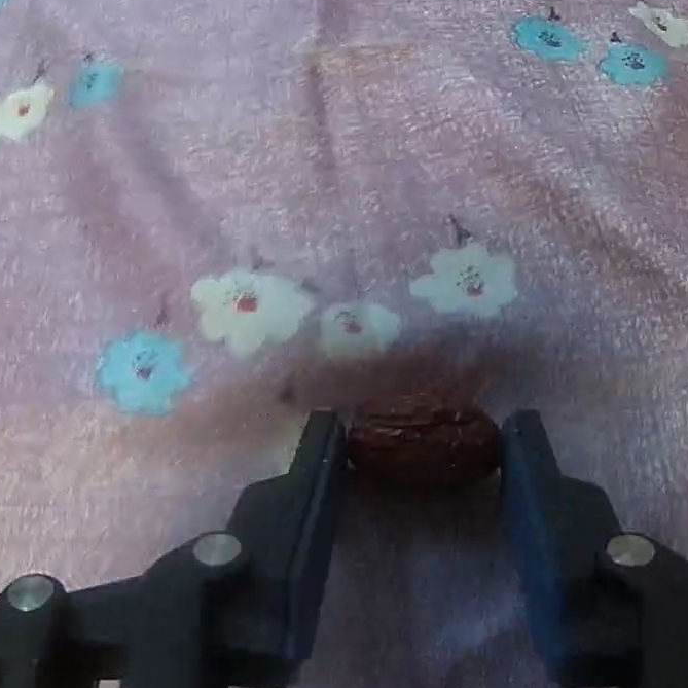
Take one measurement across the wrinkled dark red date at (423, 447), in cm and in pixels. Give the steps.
Real size ≈ 1.8 cm
Edge pixels: (421, 398), (426, 491)
Size in the image = √((426 - 421)² + (491 - 398)²) = 93 px
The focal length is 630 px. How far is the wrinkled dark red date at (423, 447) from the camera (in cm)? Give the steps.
Depth = focal length × real size / size in the image = 630 × 1.8 / 93 = 12.2 cm
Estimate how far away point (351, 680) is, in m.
0.104
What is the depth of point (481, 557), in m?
0.118
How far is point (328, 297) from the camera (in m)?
0.139
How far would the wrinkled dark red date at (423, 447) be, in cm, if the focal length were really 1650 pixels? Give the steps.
Depth = focal length × real size / size in the image = 1650 × 1.8 / 93 = 31.9 cm
